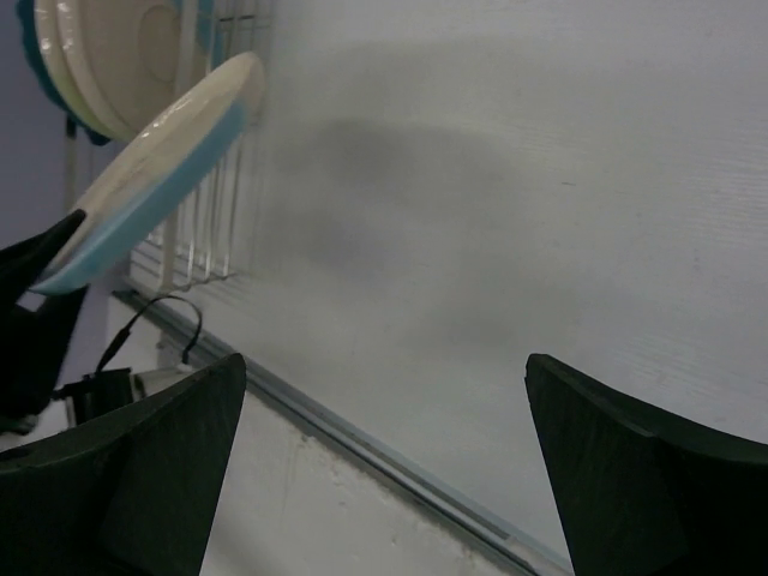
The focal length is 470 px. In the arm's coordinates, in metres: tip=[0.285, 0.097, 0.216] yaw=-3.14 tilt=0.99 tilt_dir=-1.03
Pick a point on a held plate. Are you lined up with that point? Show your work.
Held plate: pixel (156, 168)
Spot straight below the gripper: (586, 311)
Offset right in the image ≈ -0.175 m
Offset up in the image ≈ 0.089 m
Image right, in the arm's axes = (cos(yaw), sin(yaw)) = (cos(-3.14), sin(-3.14)) = (-1.000, -0.002)
Image up, in the arm's axes = (-sin(yaw), cos(yaw)) = (0.002, -1.000)
Move = offset right × image right + offset up × image up = -0.175 × (-1.000, -0.002) + 0.089 × (0.002, -1.000) = (0.175, -0.089) m
Goal = tip + move = (0.285, 0.097) + (0.175, -0.089) = (0.460, 0.008) m
Distance to move = √(0.175² + (-0.089)²) = 0.196 m
Lined up (within 0.02 m)? 0.196 ≥ 0.02, so no
